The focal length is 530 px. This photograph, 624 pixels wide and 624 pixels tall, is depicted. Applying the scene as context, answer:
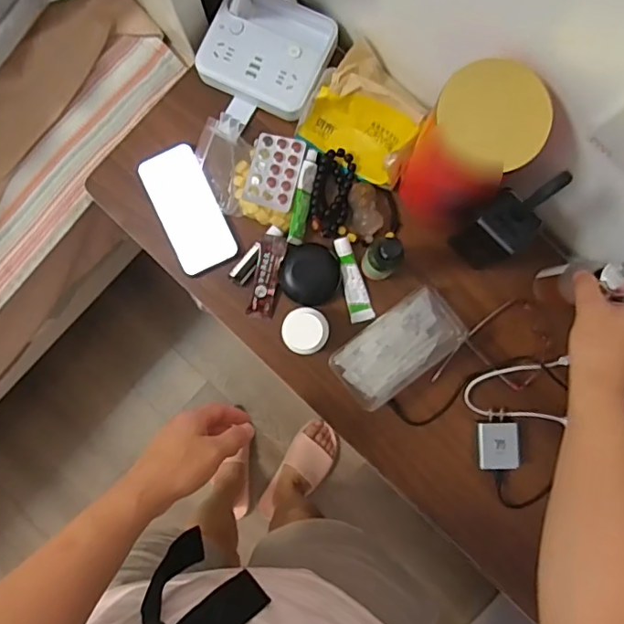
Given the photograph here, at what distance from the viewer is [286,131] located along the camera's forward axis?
659 millimetres

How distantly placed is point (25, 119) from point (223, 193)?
30.8cm

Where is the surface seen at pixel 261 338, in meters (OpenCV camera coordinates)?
(-0.061, 0.032, 0.650)

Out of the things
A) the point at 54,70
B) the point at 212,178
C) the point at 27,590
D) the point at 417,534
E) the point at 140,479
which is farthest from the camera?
the point at 417,534

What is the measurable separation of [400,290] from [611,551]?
371 millimetres

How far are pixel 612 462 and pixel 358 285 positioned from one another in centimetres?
34.3

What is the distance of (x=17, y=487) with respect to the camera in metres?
1.35

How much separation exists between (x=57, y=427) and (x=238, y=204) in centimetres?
101.3

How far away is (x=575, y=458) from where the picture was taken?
1.234 feet

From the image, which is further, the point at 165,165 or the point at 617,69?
the point at 165,165

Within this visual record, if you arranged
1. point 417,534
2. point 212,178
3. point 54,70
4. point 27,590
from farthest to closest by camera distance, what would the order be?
1. point 417,534
2. point 54,70
3. point 212,178
4. point 27,590

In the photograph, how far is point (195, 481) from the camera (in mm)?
424

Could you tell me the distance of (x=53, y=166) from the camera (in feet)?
2.39

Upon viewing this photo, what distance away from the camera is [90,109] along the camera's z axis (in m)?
0.73

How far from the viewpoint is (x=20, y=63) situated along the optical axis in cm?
66.8

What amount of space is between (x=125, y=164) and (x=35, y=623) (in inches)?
20.18

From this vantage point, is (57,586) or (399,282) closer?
(57,586)

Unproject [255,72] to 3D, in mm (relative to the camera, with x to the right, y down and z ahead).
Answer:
(-66, -279, 628)

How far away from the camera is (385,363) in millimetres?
592

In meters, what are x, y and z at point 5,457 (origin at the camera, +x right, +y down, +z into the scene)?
(-0.762, 0.362, 1.311)

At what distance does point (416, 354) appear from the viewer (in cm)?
59.6

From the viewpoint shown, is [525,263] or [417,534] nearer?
[525,263]

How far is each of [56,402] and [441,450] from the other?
1.06 meters
